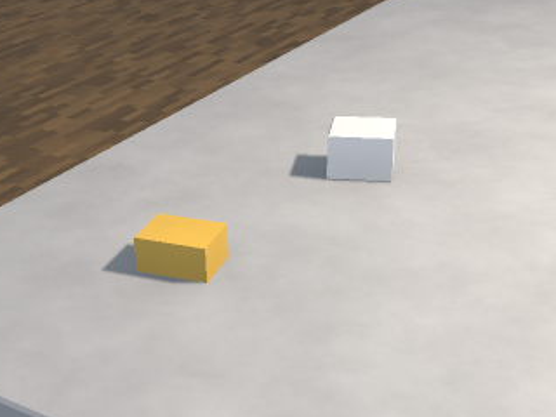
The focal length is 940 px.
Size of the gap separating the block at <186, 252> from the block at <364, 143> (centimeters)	13.4
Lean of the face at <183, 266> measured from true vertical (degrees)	0
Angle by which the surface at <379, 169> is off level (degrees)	90
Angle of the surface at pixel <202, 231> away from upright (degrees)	90
